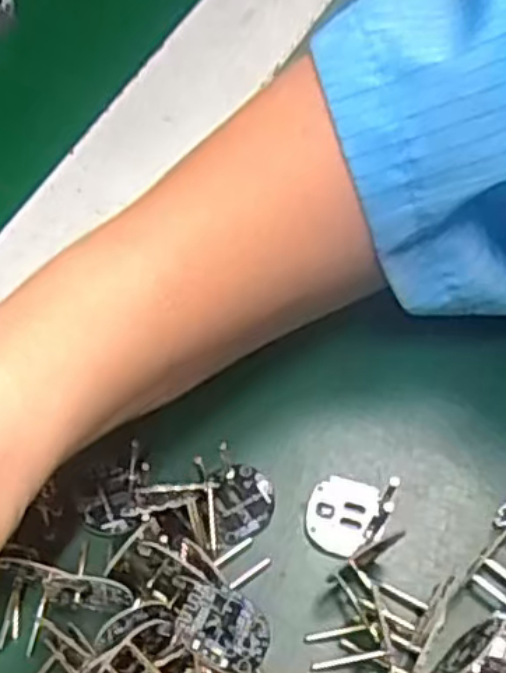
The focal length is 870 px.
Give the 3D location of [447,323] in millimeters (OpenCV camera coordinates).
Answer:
(61, -3, 289)

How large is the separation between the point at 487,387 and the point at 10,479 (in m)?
0.167

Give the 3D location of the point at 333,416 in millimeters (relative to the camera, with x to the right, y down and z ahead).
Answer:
(25, 26, 276)

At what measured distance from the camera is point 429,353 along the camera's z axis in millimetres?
287

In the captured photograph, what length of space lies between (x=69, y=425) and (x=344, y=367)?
119 mm

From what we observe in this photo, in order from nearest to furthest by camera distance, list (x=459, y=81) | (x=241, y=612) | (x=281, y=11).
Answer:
(x=241, y=612) < (x=459, y=81) < (x=281, y=11)

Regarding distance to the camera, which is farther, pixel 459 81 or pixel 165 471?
pixel 165 471

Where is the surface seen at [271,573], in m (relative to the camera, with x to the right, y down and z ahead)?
(0.006, 0.068, 0.244)

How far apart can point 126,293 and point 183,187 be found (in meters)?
0.041

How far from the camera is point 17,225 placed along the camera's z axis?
31.7 cm

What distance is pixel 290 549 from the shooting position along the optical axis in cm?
24.8

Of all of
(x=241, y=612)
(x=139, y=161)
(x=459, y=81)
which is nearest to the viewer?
(x=241, y=612)

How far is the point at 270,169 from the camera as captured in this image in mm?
235

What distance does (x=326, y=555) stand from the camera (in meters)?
0.247

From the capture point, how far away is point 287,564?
9.67 inches

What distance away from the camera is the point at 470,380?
28.5 centimetres

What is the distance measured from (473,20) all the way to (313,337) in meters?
0.096

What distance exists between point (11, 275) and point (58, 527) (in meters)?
0.100

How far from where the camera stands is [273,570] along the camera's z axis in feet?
0.802

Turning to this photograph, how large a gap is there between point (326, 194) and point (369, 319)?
5.9cm

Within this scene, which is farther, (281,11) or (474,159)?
(281,11)

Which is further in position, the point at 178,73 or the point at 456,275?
the point at 178,73

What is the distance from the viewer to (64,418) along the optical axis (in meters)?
0.186
